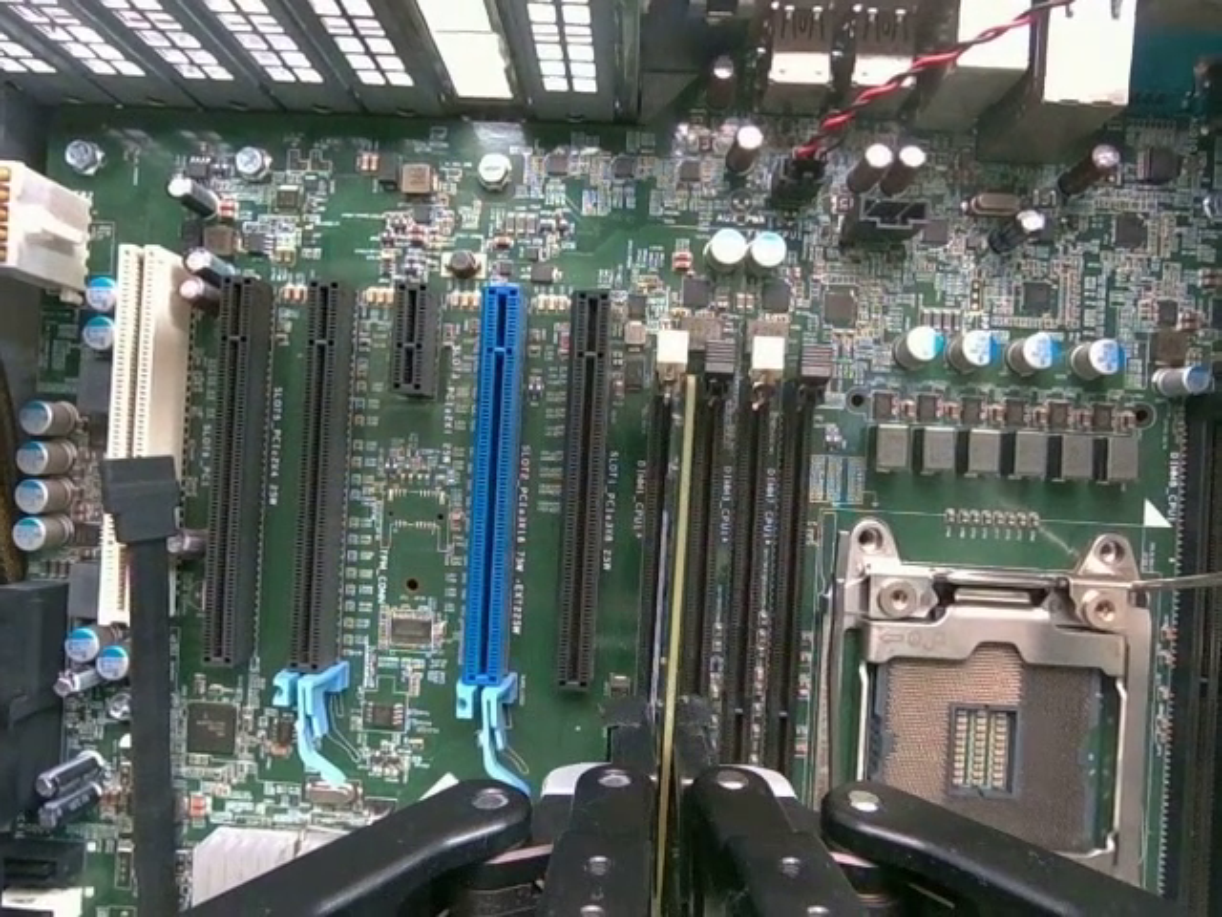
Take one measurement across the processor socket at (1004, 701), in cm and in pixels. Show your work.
Actual size: about 7.3 cm
Edges: (833, 692), (1147, 710)
Size in pixels = sqrt((1147 - 833)^2 + (710 - 692)^2) = 315 px
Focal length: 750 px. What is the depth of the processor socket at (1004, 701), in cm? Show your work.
Depth = focal length * actual size / size in pixels = 750 * 7.3 / 315 = 17.4 cm
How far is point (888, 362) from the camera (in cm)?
17.6
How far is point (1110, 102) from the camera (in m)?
0.147
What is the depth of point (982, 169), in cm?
17.6
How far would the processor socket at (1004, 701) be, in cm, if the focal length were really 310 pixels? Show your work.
Depth = focal length * actual size / size in pixels = 310 * 7.3 / 315 = 7.2 cm
